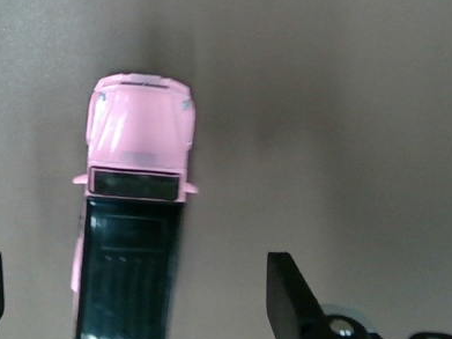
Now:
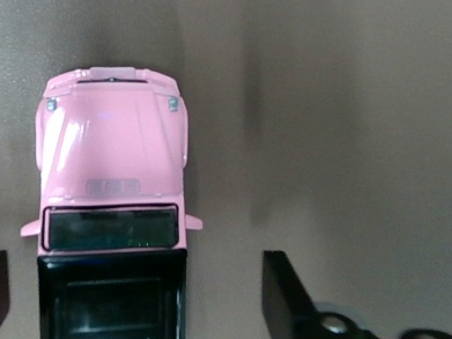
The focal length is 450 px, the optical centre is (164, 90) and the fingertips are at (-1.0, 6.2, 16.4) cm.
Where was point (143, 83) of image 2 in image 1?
[165, 89]
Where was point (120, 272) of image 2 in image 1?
[138, 212]
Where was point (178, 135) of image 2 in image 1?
[186, 128]
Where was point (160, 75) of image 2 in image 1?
[178, 83]
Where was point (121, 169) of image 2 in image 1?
[145, 146]
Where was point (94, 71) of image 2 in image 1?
[132, 76]
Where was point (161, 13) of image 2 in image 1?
[185, 29]
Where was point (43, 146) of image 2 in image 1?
[92, 124]
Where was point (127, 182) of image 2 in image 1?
[148, 155]
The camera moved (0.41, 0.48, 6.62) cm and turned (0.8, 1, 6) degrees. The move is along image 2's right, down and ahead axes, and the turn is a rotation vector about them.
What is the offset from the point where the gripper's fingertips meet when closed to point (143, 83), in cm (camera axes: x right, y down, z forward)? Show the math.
Same point in image 1: (165, 89)
Lens distortion: small
Corrected for the turn = (165, 89) rotated by (-0.8, -1, -6) degrees = (157, 96)
Parallax in x = 157 - 143 = 14 px
Pixels from centre = 157 - 164 = -7 px
Depth = (focal length * move right - pixels from centre * move ahead) / parallax = (450 * 0.41 - (-7) * 6.62) / 14 = (184.5 - (-46.34)) / 14 = 230.84 / 14 = 16.5 cm
Right of the camera = (x - centre x) * depth / focal length = (143 - 164) * 16.5 / 450 = -0.8 cm
Down from the camera = (y - centre y) * depth / focal length = (83 - 90) * 16.5 / 450 = -0.3 cm
Offset = (right, down, depth) - fingertips = (-0.8, -0.3, 16.5) - (-1.0, 6.2, 16.4) = (0.2, -6.5, 0.1) cm
Is that point where the fingertips would close? no
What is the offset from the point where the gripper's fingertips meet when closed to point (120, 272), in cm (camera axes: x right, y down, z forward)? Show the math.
Same point in image 1: (138, 212)
Lens distortion: small
Corrected for the turn = (138, 212) rotated by (-0.8, -1, -6) degrees = (143, 221)
Parallax in y = 221 - 272 = -51 px
Pixels from centre = 221 - 90 = 131 px
Depth = (focal length * move down - pixels from centre * move ahead) / parallax = (450 * 0.48 - 131 * 6.62) / (-51) = (216 - 867.22) / (-51) = -651.22 / (-51) = 12.8 cm
Right of the camera = (x - centre x) * depth / focal length = (120 - 164) * 12.8 / 450 = -1.3 cm
Down from the camera = (y - centre y) * depth / focal length = (272 - 90) * 12.8 / 450 = 5.2 cm
Offset = (right, down, depth) - fingertips = (-1.3, 5.2, 12.8) - (-1.0, 6.2, 16.4) = (-0.3, -1.0, -3.6) cm
Is that point where the fingertips would close? maybe
